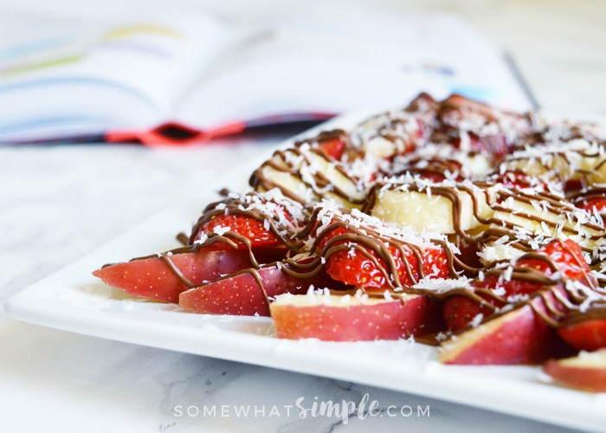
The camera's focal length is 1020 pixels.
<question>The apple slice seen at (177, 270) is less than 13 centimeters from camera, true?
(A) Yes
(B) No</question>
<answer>(B)</answer>
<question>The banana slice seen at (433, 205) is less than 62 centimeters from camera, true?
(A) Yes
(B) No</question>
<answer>(A)</answer>
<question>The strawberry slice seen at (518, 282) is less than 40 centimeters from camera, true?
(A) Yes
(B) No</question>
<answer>(A)</answer>
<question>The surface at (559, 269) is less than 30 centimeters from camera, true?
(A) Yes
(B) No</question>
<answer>(A)</answer>
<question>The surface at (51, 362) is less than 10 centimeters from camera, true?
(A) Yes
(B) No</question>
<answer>(B)</answer>
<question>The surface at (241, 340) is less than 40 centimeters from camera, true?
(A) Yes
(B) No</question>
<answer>(A)</answer>
